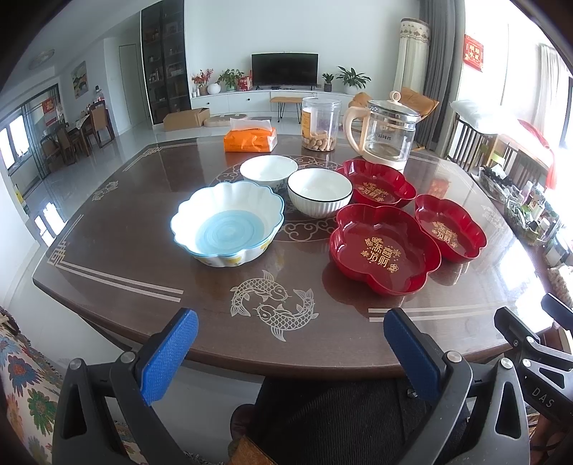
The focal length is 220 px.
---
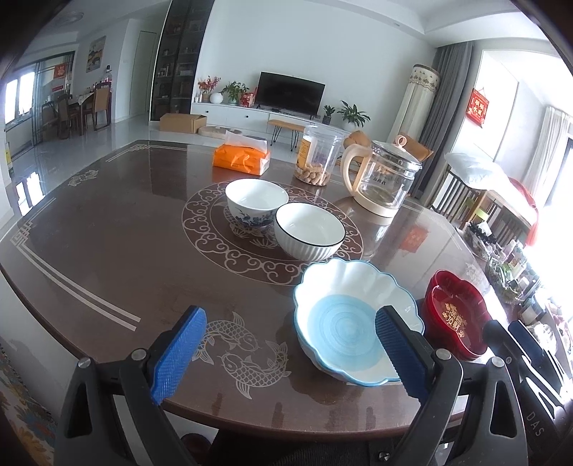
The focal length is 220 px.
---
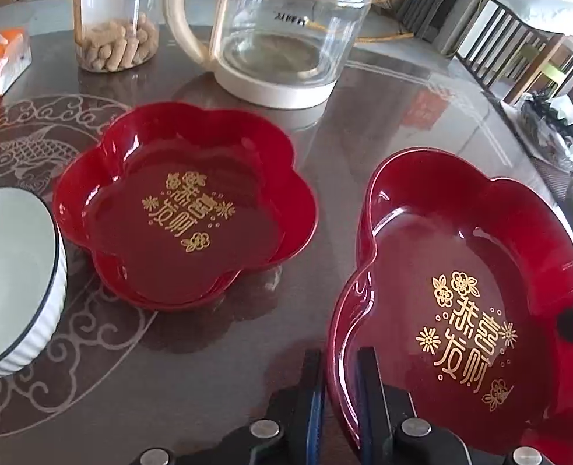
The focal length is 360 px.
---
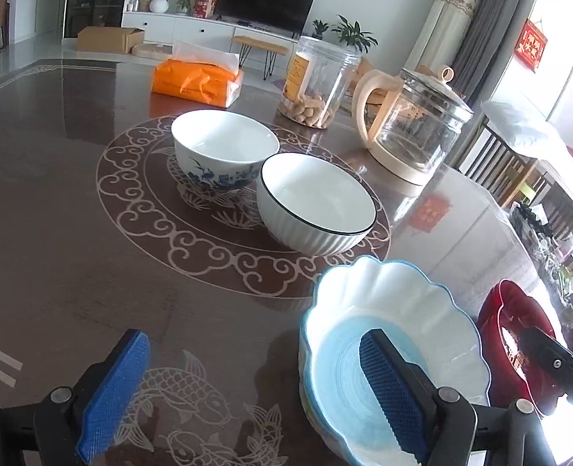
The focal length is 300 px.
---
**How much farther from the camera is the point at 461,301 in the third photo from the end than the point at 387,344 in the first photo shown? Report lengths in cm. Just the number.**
9.5

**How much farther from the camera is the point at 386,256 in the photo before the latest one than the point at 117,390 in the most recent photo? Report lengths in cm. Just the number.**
9.0

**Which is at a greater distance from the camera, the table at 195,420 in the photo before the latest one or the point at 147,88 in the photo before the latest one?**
point at 147,88 in the photo before the latest one

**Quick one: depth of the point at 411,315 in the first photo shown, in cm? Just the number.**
25.8

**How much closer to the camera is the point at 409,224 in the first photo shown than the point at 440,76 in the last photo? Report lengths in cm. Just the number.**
8.2

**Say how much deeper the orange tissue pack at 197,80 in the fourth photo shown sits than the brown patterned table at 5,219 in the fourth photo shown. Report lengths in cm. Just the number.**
24.9

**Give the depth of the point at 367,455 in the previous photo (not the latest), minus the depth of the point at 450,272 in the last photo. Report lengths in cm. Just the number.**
-29.1

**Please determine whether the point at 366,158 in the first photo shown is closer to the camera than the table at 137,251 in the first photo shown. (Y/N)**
N

